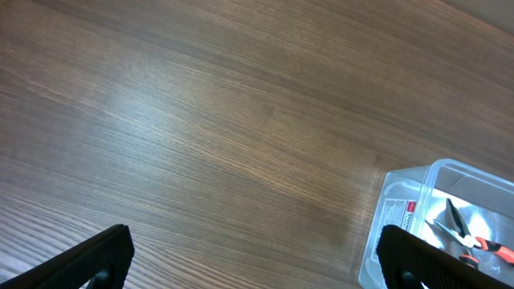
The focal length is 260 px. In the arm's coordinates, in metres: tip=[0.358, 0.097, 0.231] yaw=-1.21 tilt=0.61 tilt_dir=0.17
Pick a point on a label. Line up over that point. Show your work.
Label: at (398, 208)
Spot straight below the gripper: (231, 197)
Gap right in the image ≈ 0.194 m
Gap up in the image ≈ -0.010 m
Image right, in the arm's axes = (cos(yaw), sin(yaw)) = (cos(-1.21), sin(-1.21)) = (0.353, -0.936)
Image up, in the arm's axes = (-sin(yaw), cos(yaw)) = (0.936, 0.353)
Move = gap right * image right + gap up * image up = 0.194 * (0.353, -0.936) + (-0.010) * (0.936, 0.353) = (0.059, -0.185) m
New position = tip + move = (0.358, 0.097) + (0.059, -0.185) = (0.417, -0.088) m
Length of the move = sqrt(0.059^2 + (-0.185)^2) = 0.194 m
Already lined up (within 0.02 m)? 0.194 >= 0.02, so no
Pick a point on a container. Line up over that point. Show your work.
Container: at (418, 188)
Spot straight below the gripper: (231, 197)
Gap right in the image ≈ 0.200 m
Gap up in the image ≈ 0.014 m
Image right, in the arm's axes = (cos(yaw), sin(yaw)) = (cos(-1.21), sin(-1.21)) = (0.353, -0.936)
Image up, in the arm's axes = (-sin(yaw), cos(yaw)) = (0.936, 0.353)
Move = gap right * image right + gap up * image up = 0.200 * (0.353, -0.936) + 0.014 * (0.936, 0.353) = (0.084, -0.182) m
New position = tip + move = (0.358, 0.097) + (0.084, -0.182) = (0.442, -0.085) m
Length of the move = sqrt(0.084^2 + (-0.182)^2) = 0.200 m
Already lined up (within 0.02 m)? 0.200 >= 0.02, so no
